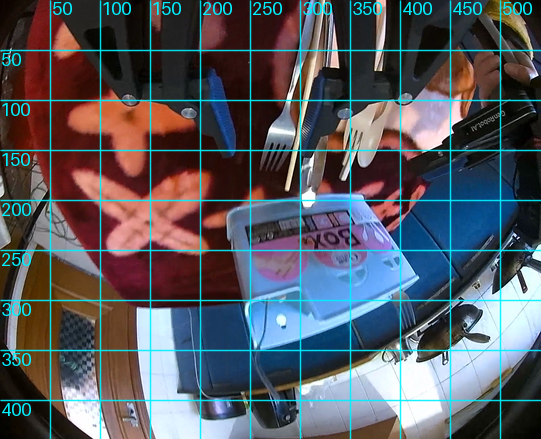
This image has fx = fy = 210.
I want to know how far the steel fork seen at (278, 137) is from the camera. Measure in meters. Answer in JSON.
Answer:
{"value_m": 0.168}
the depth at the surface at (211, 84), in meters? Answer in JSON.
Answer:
{"value_m": 0.068}
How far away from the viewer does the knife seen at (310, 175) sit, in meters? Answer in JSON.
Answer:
{"value_m": 0.202}
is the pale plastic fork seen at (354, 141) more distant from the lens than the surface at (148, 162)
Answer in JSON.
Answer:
{"value": true}
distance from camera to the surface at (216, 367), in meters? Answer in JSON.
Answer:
{"value_m": 0.814}
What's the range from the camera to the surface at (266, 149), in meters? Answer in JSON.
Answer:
{"value_m": 0.174}
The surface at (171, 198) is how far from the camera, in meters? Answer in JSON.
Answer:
{"value_m": 0.184}
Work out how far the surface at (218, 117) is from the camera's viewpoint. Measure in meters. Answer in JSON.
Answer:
{"value_m": 0.086}
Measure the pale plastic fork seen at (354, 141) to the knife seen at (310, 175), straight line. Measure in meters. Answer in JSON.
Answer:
{"value_m": 0.057}
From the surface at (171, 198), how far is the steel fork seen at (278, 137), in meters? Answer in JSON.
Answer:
{"value_m": 0.114}
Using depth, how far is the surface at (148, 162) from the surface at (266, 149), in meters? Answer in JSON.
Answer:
{"value_m": 0.102}
